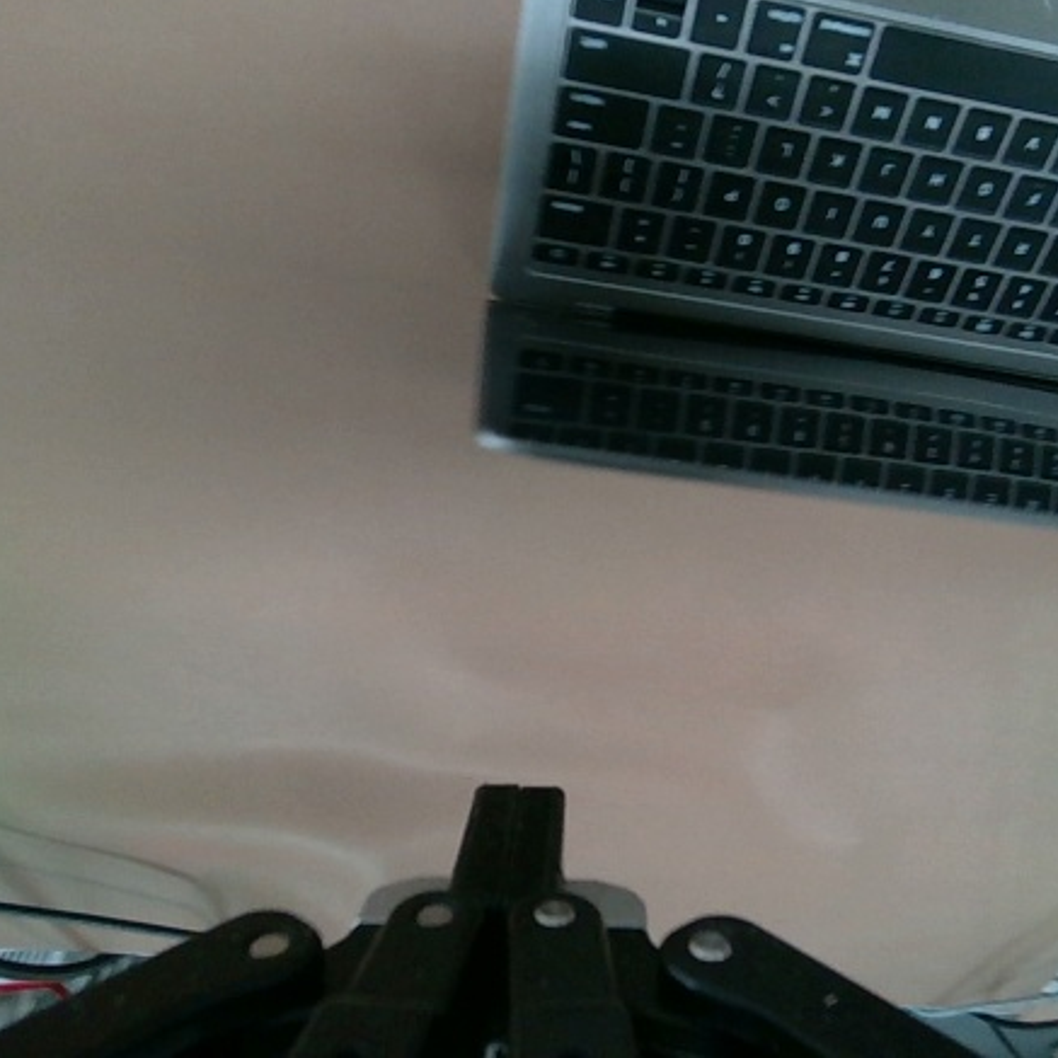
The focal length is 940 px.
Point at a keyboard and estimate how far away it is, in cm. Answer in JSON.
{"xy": [766, 151], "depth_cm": 32.4}
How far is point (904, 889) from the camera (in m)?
0.616
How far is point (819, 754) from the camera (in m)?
0.526
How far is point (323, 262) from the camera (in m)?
0.347
